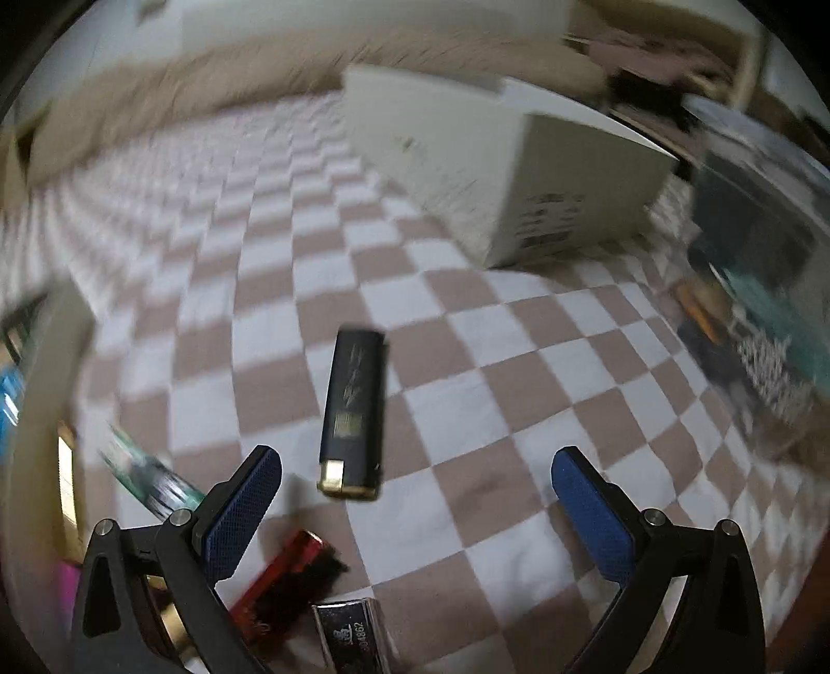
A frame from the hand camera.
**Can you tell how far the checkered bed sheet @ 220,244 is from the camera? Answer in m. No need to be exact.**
Roughly 0.20 m

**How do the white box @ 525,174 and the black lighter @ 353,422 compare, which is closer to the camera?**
The black lighter

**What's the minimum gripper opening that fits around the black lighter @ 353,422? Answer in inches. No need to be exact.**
Roughly 1 in

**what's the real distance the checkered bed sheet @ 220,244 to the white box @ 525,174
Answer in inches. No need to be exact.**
Roughly 9 in

